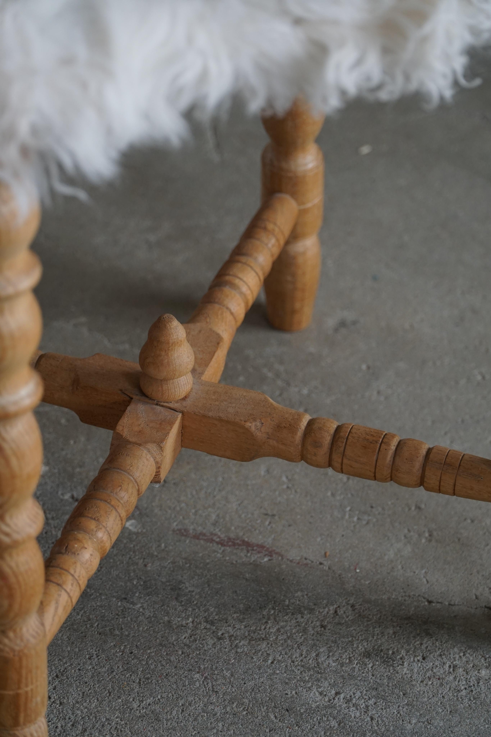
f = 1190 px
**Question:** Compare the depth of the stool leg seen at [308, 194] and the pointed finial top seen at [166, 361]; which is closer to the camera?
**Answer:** The pointed finial top, by the look of it.

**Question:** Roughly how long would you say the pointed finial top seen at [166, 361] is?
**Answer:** Looks like 6 cm.

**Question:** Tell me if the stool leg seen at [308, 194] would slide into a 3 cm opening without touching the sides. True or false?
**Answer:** False.

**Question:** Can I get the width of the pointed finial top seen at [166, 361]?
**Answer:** Approximately 4 cm.

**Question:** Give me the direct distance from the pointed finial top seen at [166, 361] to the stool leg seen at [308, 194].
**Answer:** Approximately 28 cm.

